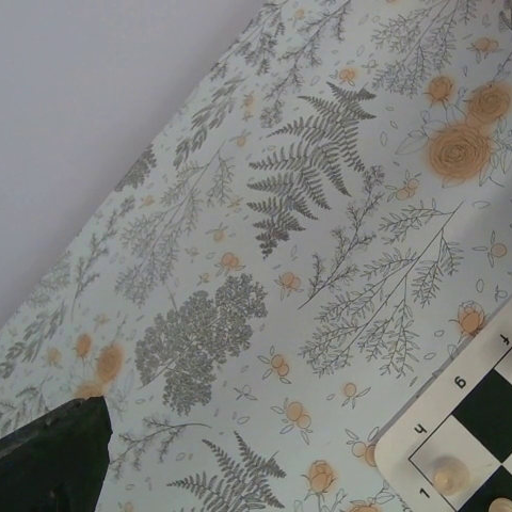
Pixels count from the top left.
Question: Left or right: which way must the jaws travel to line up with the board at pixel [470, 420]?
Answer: right

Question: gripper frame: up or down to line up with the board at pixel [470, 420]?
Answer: down

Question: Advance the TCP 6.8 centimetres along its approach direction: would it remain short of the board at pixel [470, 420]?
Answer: yes

